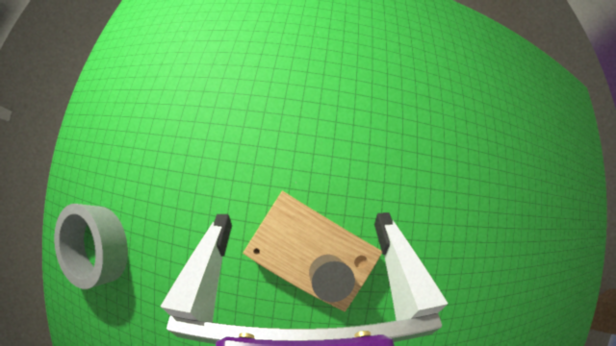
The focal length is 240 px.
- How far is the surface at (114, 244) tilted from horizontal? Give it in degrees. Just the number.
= 90
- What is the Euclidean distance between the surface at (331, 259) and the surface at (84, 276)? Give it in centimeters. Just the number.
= 29.1
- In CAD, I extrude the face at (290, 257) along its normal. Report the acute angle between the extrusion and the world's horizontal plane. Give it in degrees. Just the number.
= 90
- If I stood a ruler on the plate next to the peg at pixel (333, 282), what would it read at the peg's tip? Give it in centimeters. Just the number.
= 3.5
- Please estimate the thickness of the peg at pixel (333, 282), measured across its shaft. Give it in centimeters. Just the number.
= 3.4
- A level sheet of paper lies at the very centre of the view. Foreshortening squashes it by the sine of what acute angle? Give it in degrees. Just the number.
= 79
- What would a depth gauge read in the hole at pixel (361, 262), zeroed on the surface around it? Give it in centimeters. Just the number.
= 0.6
